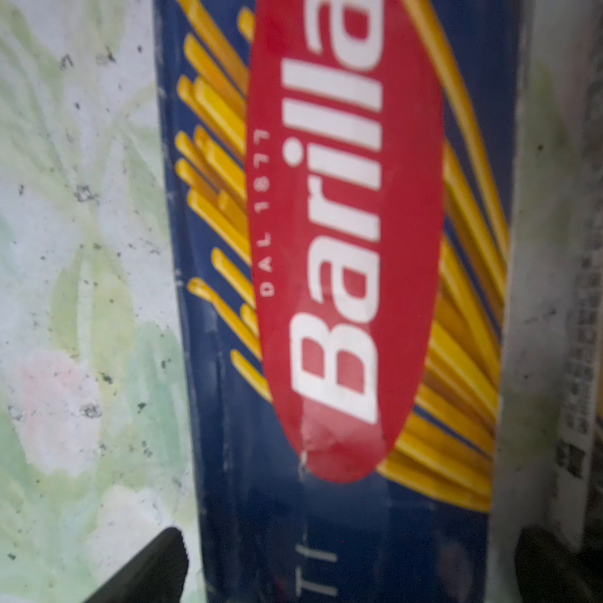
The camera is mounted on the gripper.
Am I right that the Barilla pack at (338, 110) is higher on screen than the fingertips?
Yes.
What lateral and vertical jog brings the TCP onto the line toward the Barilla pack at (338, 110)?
The gripper is lined up with the Barilla pack at (338, 110) once it moves 0.1 cm to the left and 9.2 cm up.
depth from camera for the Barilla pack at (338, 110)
Along the camera's viewing axis, the Barilla pack at (338, 110) is 5.3 cm out.
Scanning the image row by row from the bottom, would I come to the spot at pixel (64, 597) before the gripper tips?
Yes.
